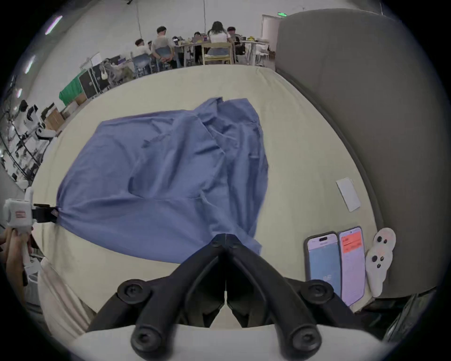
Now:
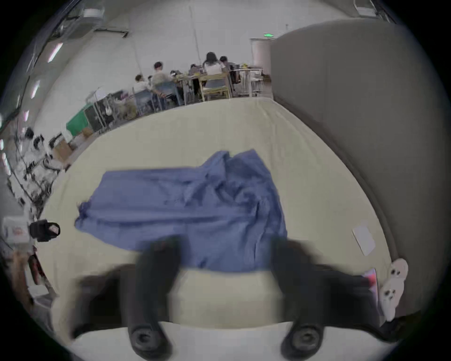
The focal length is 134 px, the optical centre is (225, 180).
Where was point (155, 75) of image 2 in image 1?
[157, 39]
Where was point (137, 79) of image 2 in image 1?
[137, 43]
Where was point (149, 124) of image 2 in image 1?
[146, 81]
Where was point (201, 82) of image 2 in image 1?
[204, 49]
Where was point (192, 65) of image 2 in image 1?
[196, 33]
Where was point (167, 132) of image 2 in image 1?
[164, 86]
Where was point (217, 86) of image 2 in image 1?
[220, 54]
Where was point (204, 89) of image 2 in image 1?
[205, 56]
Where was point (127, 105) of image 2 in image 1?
[124, 69]
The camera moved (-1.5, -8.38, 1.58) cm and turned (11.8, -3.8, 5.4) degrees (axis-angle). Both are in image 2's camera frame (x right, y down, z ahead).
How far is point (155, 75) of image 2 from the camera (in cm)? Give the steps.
In image 1: (157, 39)
Lens distortion: too large to triangulate
Estimated depth ≈ 193.6 cm
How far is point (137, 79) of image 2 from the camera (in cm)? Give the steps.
In image 1: (137, 43)
Lens distortion: too large to triangulate
Estimated depth ≈ 214.3 cm
